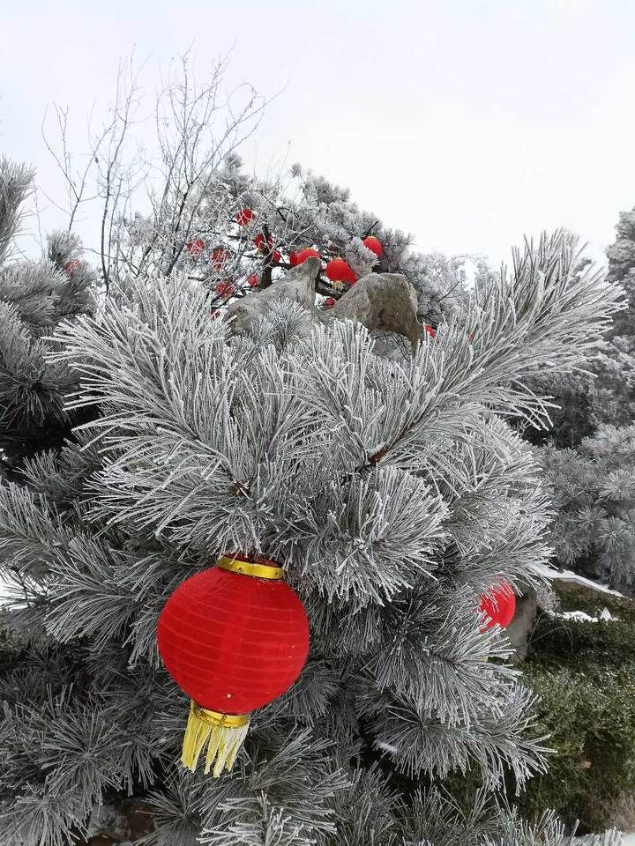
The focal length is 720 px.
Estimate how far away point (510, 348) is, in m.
0.62
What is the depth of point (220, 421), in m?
0.64
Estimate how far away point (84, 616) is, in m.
0.88
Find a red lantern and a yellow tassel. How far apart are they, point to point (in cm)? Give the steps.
Red lantern: at (231, 650), depth: about 71.0 cm
Yellow tassel: at (214, 738), depth: about 74.0 cm
Gap in the image plane: about 10.2 cm
Depth gap = 74.0 - 71.0 = 3.0 cm
Straight-line distance = sqrt(gap in the image plane^2 + depth gap^2) = sqrt(10.2^2 + 3.0^2) = 10.6 cm
